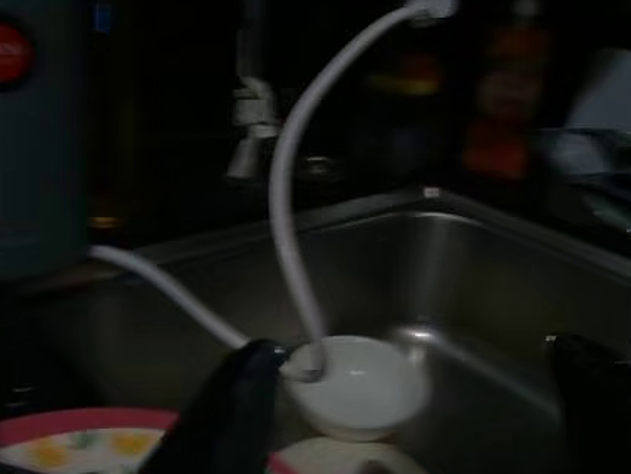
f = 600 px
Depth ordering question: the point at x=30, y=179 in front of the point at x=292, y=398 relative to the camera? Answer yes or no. Yes.
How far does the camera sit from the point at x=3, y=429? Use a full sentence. Along the camera's viewing axis, the point at x=3, y=429 is 279 mm out.
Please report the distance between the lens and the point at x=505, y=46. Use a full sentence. The estimated depth of the point at x=505, y=46 from the camera is 751 mm.
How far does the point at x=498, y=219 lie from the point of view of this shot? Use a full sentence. The camera depth at the point at x=498, y=219 is 726 mm.
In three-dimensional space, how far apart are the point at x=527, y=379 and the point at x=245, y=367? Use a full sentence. From the point at x=527, y=379 to the point at x=245, y=367 it is 676 mm.
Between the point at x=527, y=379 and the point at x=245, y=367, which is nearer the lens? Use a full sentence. Of the point at x=245, y=367 and the point at x=527, y=379, the lower depth value goes to the point at x=245, y=367.
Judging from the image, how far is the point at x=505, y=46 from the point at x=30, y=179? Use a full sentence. The actual distance between the point at x=505, y=46 and the point at x=30, y=179 is close to 587 mm.
